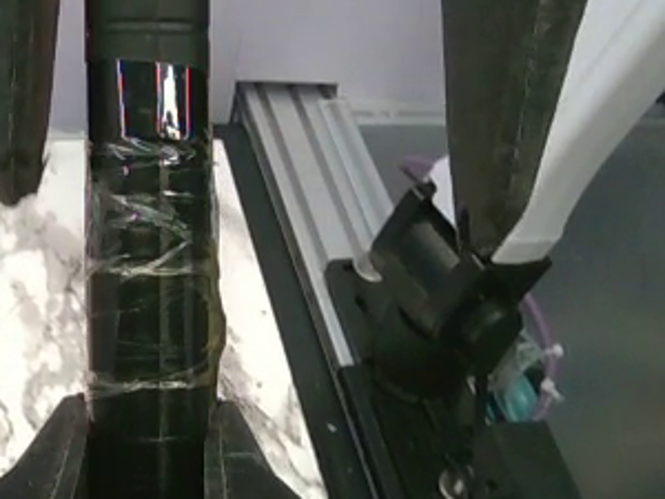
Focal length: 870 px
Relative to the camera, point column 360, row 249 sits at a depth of 0.677 m.
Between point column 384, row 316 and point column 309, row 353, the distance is 0.062 m.
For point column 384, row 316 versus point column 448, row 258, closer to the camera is point column 448, row 258.
